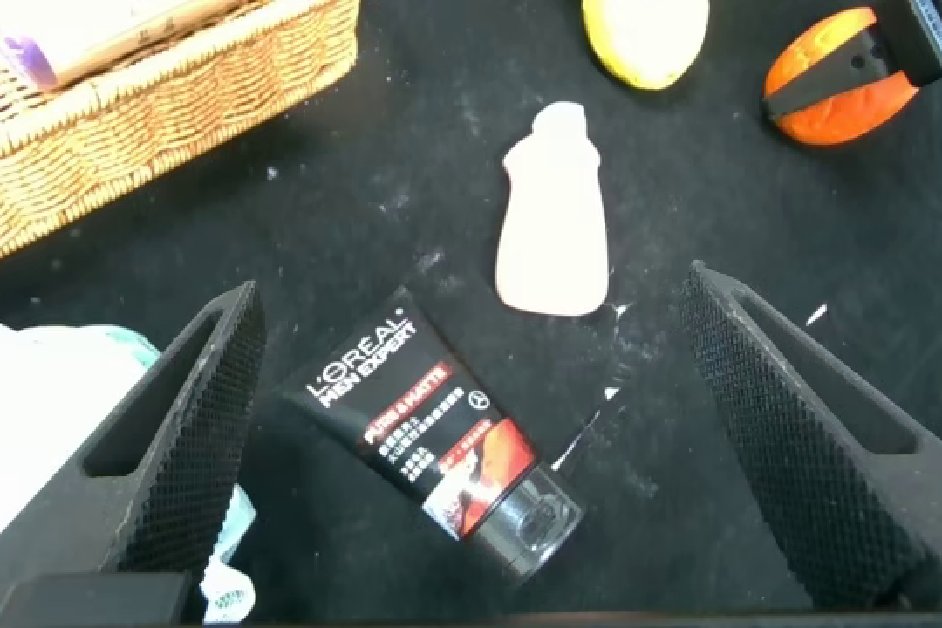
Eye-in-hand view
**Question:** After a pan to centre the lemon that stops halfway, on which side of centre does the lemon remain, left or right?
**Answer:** Right

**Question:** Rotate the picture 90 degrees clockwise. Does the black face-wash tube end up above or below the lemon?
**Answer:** Above

